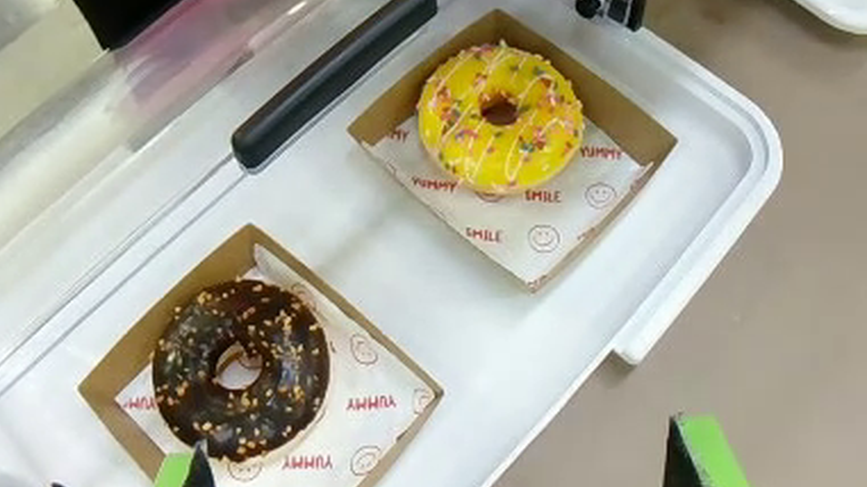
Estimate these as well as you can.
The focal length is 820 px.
The straight-line distance between the chocolate donut near column 249, row 422 and the yellow donut near column 501, row 121 is 0.217 metres.
The width of the yellow donut near column 501, row 121 is 0.090 metres.
The camera is separated from the white tray near column 506, row 349 by 0.431 metres.
